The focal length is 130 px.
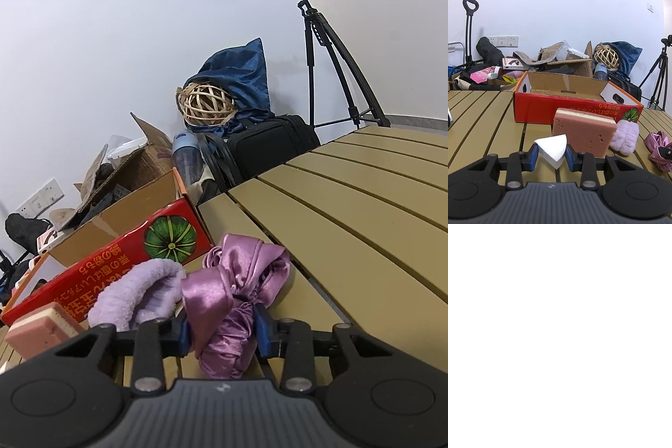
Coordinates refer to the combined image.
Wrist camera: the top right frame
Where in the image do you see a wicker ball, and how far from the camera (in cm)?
(606, 57), 81.0 cm

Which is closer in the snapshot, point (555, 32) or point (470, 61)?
point (470, 61)

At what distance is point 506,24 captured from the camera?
2.469 ft

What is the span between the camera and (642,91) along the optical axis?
1.143 meters

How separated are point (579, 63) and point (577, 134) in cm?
50.2

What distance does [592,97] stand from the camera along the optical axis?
494 millimetres

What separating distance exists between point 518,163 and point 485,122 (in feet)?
0.750

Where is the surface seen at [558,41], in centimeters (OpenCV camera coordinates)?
(-0.3, -53.7, 87.6)

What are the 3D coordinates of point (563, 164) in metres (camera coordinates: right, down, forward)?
(0.007, 0.084, 0.196)

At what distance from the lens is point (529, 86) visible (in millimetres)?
436

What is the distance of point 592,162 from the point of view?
8.5 centimetres

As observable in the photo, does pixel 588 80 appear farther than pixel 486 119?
Yes

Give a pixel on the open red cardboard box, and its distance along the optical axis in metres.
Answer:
(536, 108), 0.264 metres

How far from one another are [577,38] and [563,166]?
3.138 feet

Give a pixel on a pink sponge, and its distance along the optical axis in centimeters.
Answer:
(584, 132), 19.7 centimeters

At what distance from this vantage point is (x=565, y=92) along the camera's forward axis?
49.0 centimetres

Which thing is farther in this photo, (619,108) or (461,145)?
(619,108)

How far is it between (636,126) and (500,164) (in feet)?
0.881

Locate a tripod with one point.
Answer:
(660, 77)

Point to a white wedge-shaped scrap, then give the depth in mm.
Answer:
[553,148], 140 mm

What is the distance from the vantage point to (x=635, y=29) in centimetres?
85.6

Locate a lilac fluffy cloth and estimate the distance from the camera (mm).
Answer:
[625,136], 218 mm

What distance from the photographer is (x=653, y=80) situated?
43.01 inches
